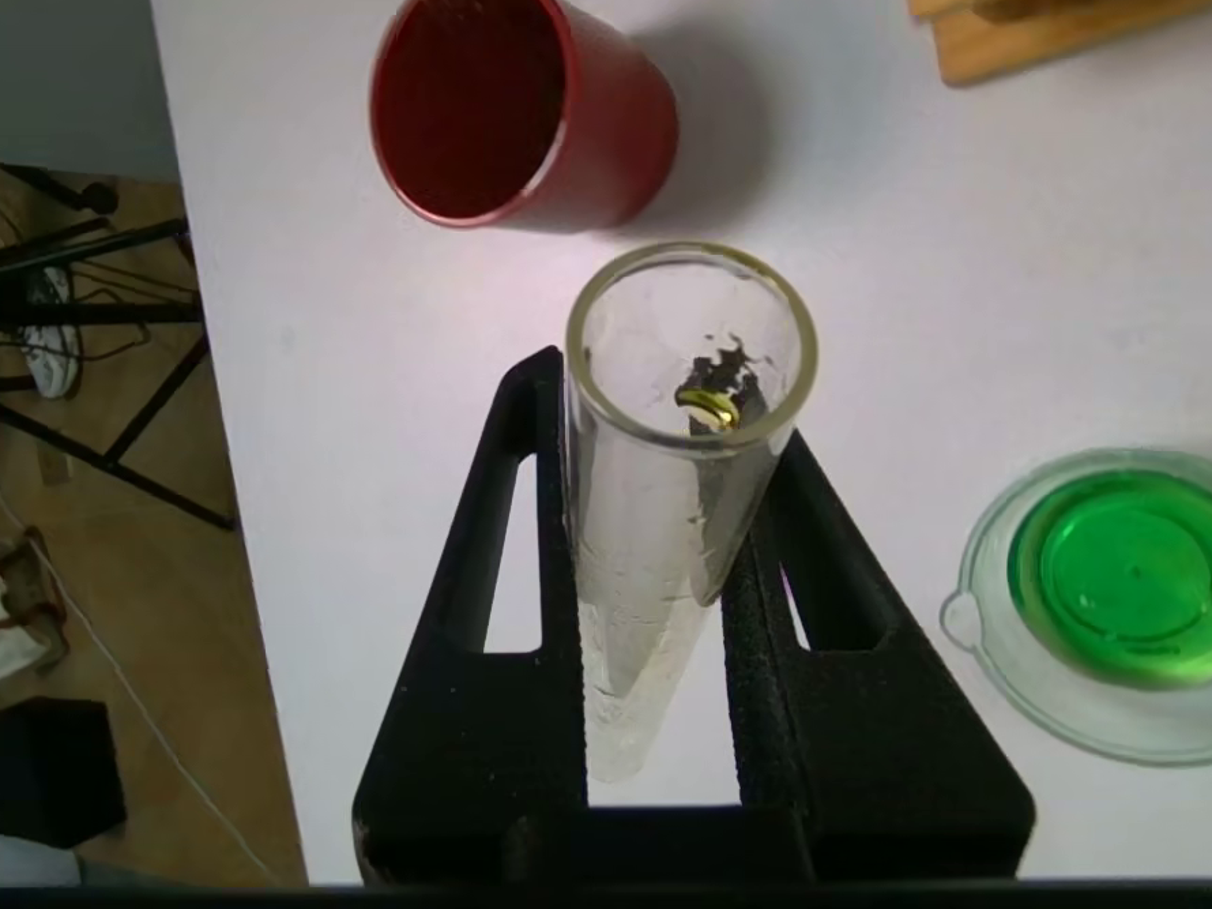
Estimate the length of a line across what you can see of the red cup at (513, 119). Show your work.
Real span ≈ 10.9 cm
Edges: (384, 36), (645, 205)
Apparent span = sqrt((645 - 384)^2 + (205 - 36)^2) = 311 px
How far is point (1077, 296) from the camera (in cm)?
27.5
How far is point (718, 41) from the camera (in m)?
0.327
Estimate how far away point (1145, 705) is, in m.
0.274
